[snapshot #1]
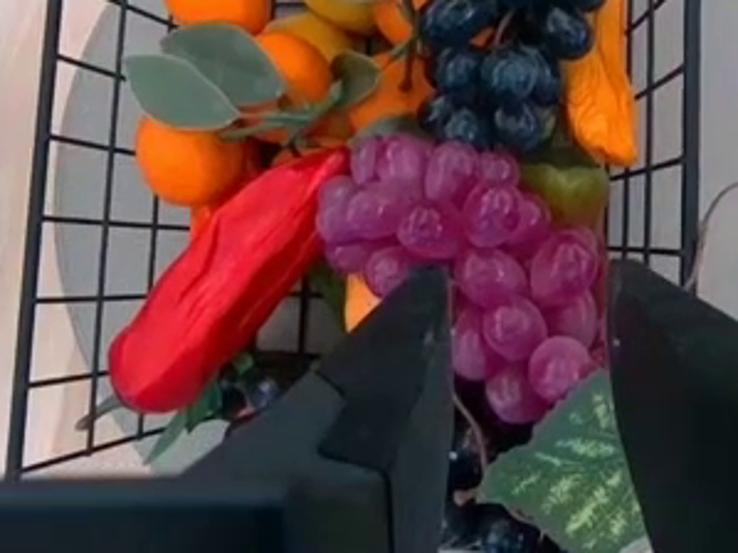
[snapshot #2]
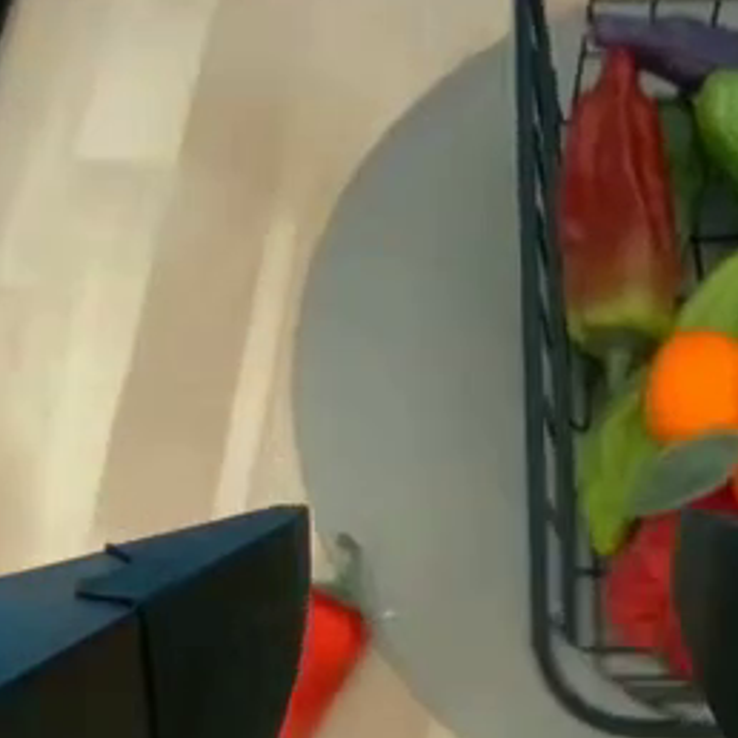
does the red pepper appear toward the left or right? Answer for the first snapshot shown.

left

